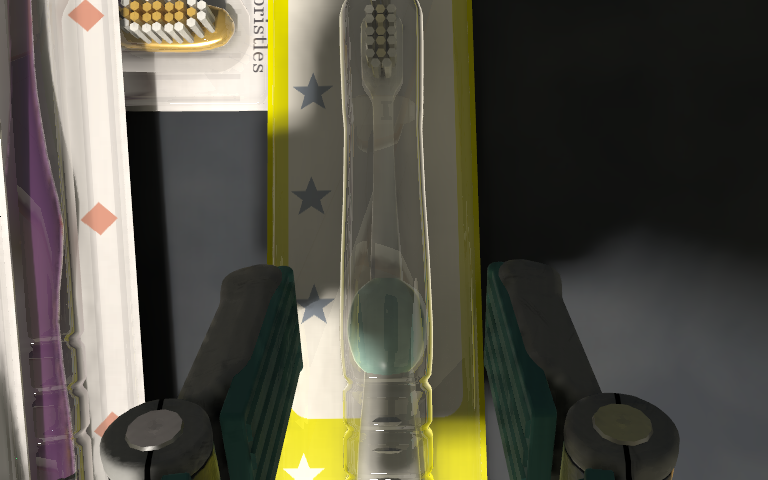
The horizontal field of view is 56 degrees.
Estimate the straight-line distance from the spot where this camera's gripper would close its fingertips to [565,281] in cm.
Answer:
6.0

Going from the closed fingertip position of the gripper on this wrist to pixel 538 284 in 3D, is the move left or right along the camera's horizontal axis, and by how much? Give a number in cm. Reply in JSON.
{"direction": "right", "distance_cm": 2.7}

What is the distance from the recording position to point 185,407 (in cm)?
10.4

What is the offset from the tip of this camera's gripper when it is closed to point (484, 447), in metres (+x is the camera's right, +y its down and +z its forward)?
(0.021, 0.025, 0.030)

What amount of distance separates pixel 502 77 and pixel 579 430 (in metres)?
0.105

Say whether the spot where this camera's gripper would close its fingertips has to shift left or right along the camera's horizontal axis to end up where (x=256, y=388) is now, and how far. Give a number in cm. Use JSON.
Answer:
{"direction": "left", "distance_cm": 2.1}

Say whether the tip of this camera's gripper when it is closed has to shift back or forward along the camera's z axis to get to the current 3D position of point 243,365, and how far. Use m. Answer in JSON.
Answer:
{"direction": "back", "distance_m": 0.021}

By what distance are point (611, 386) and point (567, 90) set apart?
0.073 m

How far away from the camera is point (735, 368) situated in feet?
0.569

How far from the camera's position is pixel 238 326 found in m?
0.122

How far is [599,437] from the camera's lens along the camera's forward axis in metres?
0.096

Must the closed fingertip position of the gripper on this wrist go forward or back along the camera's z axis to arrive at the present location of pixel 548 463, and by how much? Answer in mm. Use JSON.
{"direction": "back", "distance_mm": 28}

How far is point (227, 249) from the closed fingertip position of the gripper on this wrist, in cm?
6.3

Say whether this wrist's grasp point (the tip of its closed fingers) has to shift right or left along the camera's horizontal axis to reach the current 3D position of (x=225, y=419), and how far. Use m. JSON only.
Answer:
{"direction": "left", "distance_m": 0.024}

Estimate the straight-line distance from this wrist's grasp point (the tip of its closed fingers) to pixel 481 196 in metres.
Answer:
0.059

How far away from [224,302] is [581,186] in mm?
93

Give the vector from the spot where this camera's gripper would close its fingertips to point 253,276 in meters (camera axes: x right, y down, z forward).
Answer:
(-0.026, -0.015, 0.001)

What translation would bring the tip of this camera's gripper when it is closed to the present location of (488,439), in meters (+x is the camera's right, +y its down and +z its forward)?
(0.024, 0.026, 0.040)

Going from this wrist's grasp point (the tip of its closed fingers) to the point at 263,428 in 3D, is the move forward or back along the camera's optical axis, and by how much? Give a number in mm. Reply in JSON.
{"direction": "back", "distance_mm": 21}

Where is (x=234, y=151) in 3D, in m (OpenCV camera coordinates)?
(-0.037, -0.022, 0.181)
